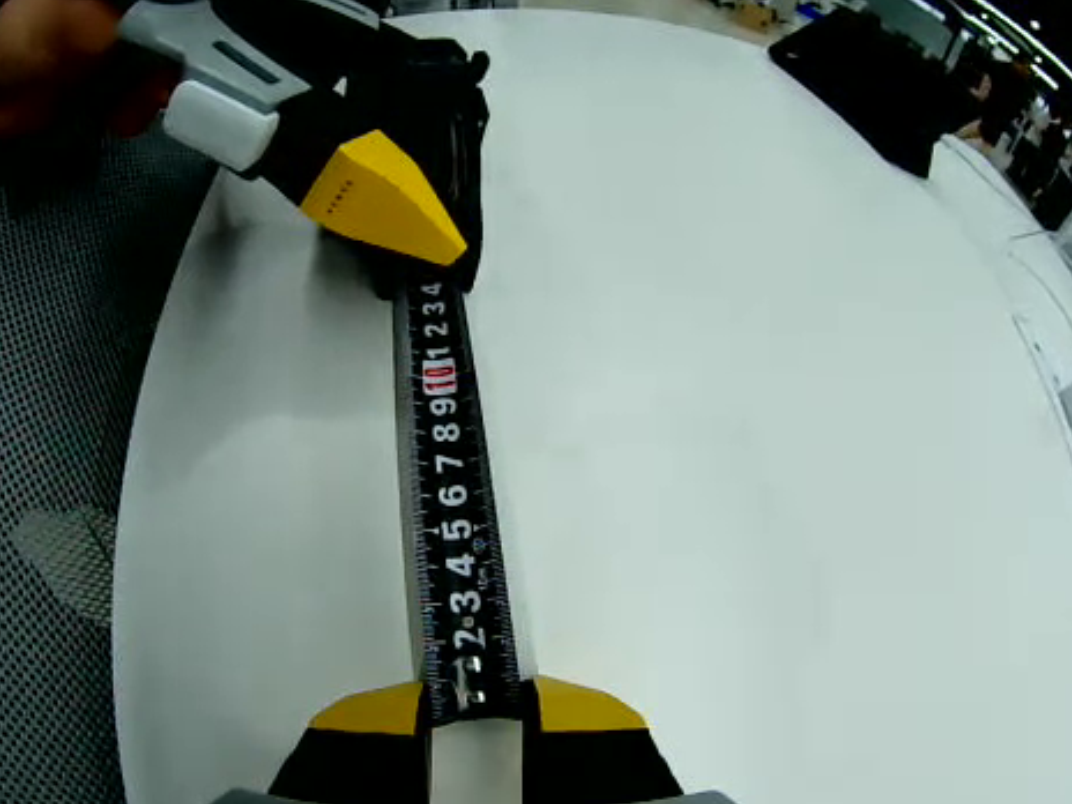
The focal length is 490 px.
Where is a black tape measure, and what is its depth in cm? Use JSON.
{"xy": [470, 673], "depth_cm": 10.7}
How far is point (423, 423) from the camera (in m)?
0.14
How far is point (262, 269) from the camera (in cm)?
18.4
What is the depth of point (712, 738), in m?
0.11
